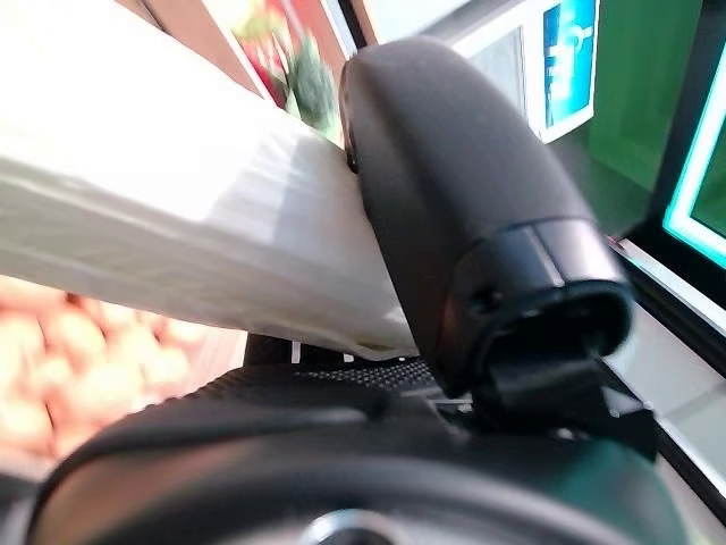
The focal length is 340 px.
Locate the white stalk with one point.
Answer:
[170,227]

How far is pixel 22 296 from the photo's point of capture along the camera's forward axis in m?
0.263
